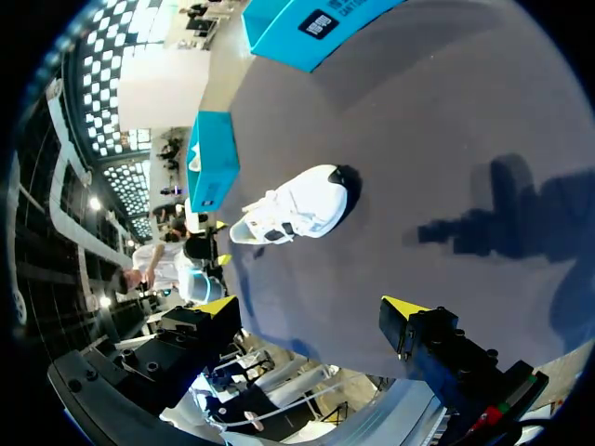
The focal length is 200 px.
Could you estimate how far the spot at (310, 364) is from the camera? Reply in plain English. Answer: Roughly 188.8 cm from the viewpoint.
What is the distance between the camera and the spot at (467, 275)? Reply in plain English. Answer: I'd say 18.6 cm.
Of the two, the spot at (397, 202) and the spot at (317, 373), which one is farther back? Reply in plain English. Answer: It's the spot at (317, 373).
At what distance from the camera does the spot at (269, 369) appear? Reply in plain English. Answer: The depth is 313.9 cm.
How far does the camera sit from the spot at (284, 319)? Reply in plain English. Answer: 55.3 cm, roughly.
